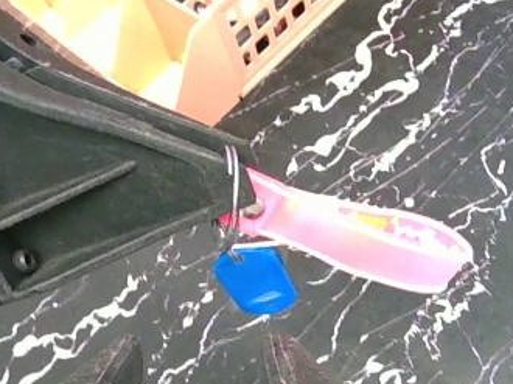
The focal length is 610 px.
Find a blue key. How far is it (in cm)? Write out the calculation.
Pixel: (254, 277)
Edge pixels: (229, 294), (285, 266)
Size in pixels = √((285 - 229)² + (294 - 266)²) = 63 px
Actual size ≈ 2.0 cm
Distance from the camera = focal length × actual size / size in pixels = 610 × 2.0 / 63 = 19.4 cm
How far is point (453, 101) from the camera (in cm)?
44.1
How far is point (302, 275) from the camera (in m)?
0.42
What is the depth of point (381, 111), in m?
0.46
